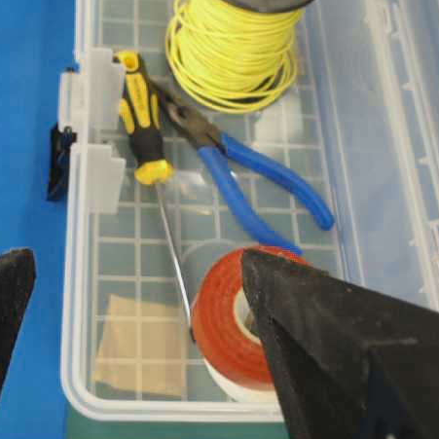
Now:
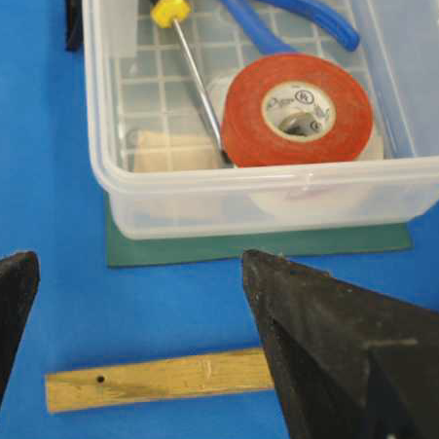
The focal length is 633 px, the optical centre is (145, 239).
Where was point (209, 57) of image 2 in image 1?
[187, 220]
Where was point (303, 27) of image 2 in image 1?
[280, 198]
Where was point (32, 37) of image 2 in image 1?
[14, 179]
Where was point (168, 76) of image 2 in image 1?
[145, 238]
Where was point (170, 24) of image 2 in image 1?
[153, 182]
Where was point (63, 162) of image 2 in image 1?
[33, 320]
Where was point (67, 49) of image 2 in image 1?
[49, 199]
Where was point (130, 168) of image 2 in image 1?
[99, 336]
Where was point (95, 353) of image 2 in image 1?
out of view
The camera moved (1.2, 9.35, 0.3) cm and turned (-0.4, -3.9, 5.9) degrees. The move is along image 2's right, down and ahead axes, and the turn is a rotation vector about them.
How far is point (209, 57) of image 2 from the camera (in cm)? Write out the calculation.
Same point in image 1: (187, 220)
Lens distortion: small
Without the rotation = (187, 220) rotated by (0.4, 3.9, -5.9) degrees = (228, 209)
Disparity in y = 209 - 57 = 152 px
Pixels from centre = 209 - 239 = -30 px
Depth = (focal length * move down - pixels from centre * move ahead) / disparity = (633 * 9.35 - (-30) * 0.3) / 152 = (5918.55 - (-9)) / 152 = 5927.55 / 152 = 39.0 cm
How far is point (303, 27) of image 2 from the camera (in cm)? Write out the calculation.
Same point in image 1: (280, 198)
Lens distortion: small
Without the rotation = (280, 198) rotated by (0.4, 3.9, -5.9) degrees = (321, 177)
Disparity in y = 177 - 27 = 150 px
Pixels from centre = 177 - 239 = -62 px
Depth = (focal length * move down - pixels from centre * move ahead) / disparity = (633 * 9.35 - (-62) * 0.3) / 150 = (5918.55 - (-18.6)) / 150 = 5937.15 / 150 = 39.6 cm
